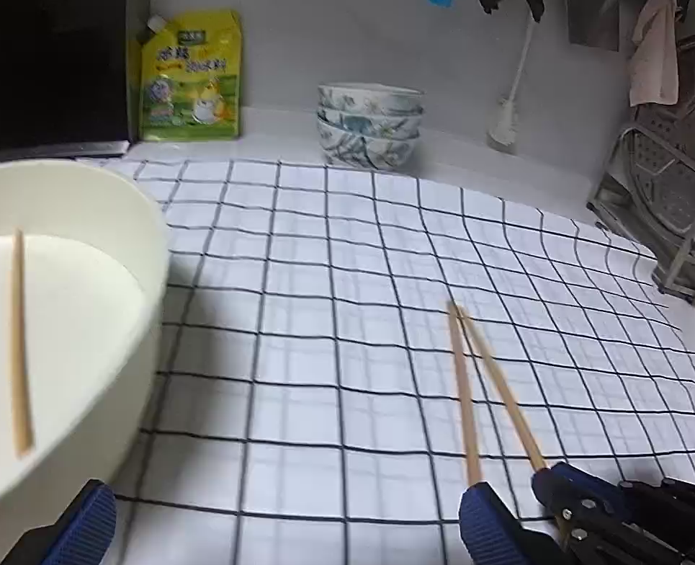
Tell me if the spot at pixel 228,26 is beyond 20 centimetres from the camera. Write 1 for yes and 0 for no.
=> 1
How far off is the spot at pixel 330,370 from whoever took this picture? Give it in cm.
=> 25
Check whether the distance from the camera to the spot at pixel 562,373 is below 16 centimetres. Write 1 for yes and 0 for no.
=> 0
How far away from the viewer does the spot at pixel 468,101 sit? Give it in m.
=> 0.55
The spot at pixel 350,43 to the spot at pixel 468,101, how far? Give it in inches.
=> 7
